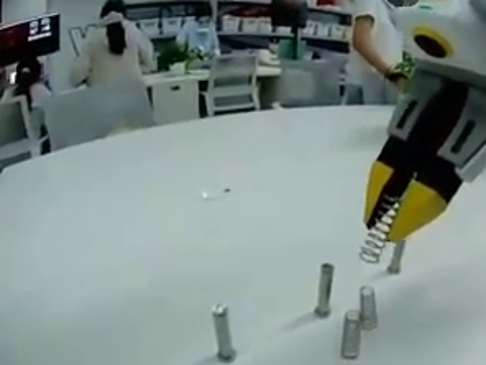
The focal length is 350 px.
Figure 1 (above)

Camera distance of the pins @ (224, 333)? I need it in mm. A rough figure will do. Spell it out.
two hundred fifty-seven millimetres
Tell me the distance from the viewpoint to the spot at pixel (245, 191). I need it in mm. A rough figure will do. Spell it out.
six hundred two millimetres
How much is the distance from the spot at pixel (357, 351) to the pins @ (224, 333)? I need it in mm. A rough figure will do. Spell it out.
one hundred nineteen millimetres
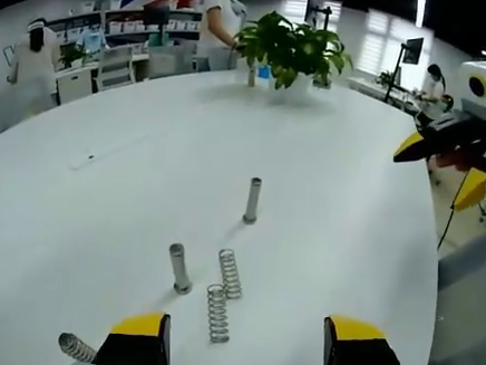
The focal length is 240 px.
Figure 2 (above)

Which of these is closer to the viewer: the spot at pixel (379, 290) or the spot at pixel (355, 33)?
the spot at pixel (379, 290)
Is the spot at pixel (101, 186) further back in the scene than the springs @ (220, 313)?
yes
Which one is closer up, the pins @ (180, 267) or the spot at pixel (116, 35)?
the pins @ (180, 267)
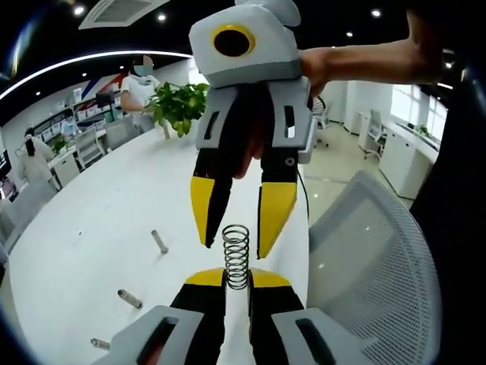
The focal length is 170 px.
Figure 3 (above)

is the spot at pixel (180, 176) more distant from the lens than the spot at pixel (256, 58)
yes
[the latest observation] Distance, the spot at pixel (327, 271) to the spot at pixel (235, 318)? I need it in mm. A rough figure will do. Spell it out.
one hundred eighty-two millimetres
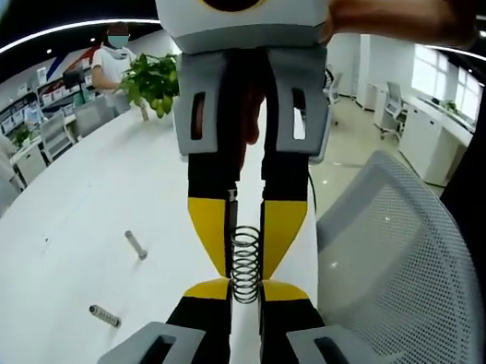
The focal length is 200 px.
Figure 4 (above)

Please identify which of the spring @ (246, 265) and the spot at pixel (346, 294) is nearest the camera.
the spring @ (246, 265)
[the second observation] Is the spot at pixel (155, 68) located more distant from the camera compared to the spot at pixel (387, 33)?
no
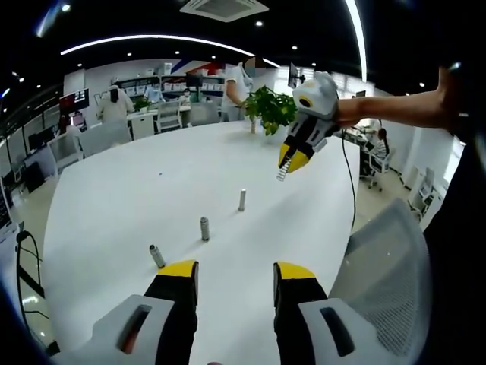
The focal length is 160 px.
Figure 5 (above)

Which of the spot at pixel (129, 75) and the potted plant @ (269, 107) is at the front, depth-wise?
the potted plant @ (269, 107)
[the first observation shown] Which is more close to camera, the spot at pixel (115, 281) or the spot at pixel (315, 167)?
the spot at pixel (115, 281)
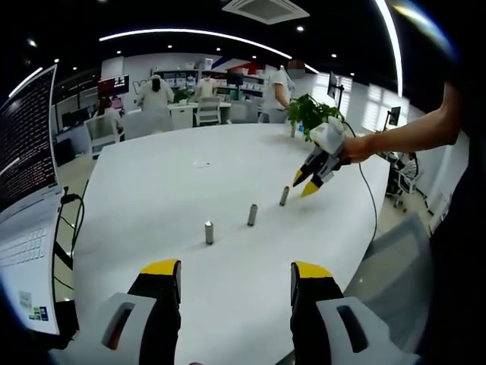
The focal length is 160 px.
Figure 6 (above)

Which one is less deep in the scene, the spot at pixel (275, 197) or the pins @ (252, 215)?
the pins @ (252, 215)
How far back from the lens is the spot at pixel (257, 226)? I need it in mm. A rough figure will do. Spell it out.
three hundred sixty-two millimetres
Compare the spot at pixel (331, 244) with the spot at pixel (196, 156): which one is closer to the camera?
the spot at pixel (331, 244)
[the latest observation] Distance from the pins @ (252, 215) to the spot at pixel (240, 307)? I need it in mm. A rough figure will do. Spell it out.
one hundred ninety-three millimetres
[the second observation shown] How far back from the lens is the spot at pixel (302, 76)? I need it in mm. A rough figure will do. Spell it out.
seven hundred twenty-four millimetres
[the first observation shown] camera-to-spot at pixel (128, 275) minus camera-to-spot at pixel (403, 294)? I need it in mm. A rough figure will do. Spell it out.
sixty millimetres
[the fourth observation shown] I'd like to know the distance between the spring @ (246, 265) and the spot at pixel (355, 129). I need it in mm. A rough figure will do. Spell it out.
three thousand four hundred eighty-six millimetres
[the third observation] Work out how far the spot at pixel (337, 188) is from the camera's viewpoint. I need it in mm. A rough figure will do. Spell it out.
one thousand eight hundred thirty-two millimetres
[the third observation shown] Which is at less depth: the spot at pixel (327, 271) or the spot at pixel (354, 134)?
the spot at pixel (327, 271)
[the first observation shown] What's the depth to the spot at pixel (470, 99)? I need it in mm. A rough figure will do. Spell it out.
one hundred ninety millimetres
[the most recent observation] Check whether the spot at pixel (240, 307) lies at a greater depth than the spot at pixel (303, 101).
no
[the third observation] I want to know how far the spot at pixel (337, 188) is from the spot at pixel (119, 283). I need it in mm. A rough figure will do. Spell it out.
two thousand one hundred fifty-four millimetres
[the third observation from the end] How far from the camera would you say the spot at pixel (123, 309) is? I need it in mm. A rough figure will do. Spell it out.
one hundred ninety-five millimetres
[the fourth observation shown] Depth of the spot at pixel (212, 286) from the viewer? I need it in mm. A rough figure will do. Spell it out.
ninety millimetres
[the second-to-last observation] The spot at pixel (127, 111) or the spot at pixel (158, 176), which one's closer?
the spot at pixel (158, 176)
